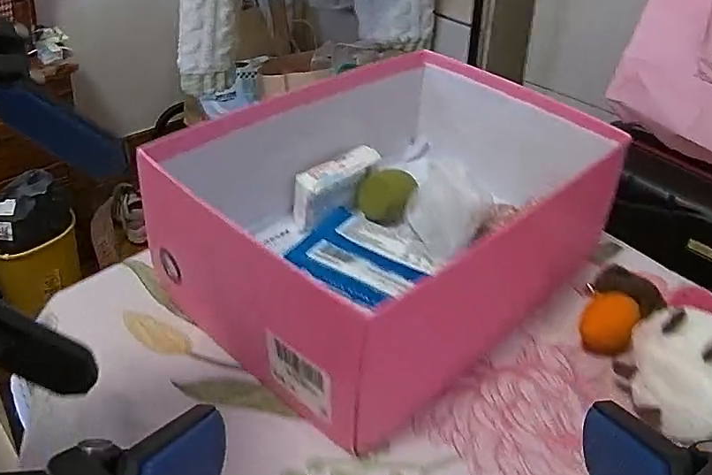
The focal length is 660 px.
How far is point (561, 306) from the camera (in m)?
0.478
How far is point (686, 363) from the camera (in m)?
0.353
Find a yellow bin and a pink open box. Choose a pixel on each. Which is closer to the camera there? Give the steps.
Yellow bin: pixel (28, 247), depth ≈ 115.8 cm
Pink open box: pixel (412, 362), depth ≈ 34.3 cm
Comparison: 34.3 < 115.8
Closer: pink open box
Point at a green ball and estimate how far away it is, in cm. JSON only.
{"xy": [386, 195], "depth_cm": 51.4}
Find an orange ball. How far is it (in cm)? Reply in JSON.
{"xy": [609, 322], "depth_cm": 42.1}
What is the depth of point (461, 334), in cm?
37.8
